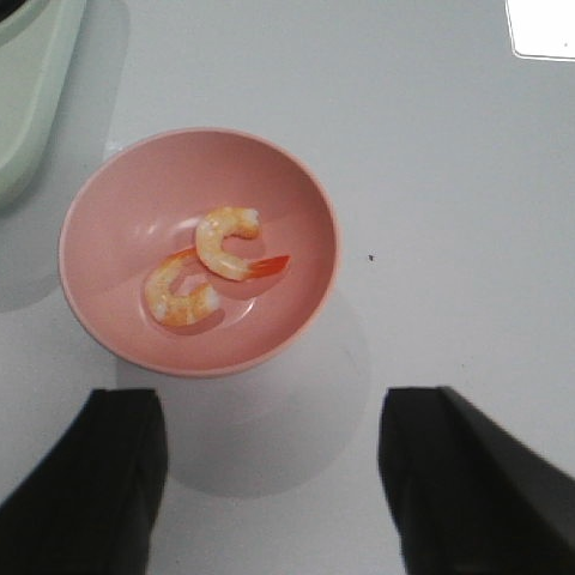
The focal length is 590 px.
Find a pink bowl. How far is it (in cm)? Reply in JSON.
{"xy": [138, 209], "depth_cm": 31.7}
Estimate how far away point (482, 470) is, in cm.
8.7
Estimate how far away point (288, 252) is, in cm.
32.3
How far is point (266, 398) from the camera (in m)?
0.309
